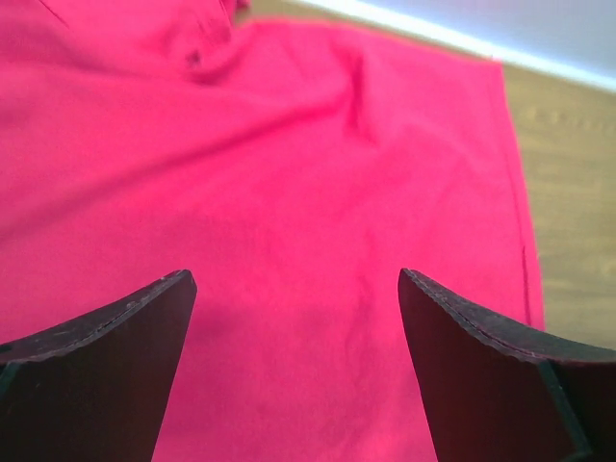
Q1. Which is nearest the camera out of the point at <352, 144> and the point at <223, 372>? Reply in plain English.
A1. The nearer one is the point at <223, 372>.

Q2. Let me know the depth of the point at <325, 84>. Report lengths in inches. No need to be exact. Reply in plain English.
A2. It's roughly 12 inches from the lens.

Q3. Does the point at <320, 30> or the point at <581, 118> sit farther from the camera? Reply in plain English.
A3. The point at <581, 118> is the farther one.

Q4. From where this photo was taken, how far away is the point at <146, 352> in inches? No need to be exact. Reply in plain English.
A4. Somewhere near 4 inches.

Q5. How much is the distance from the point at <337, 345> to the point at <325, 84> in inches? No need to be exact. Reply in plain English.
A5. ~8 inches

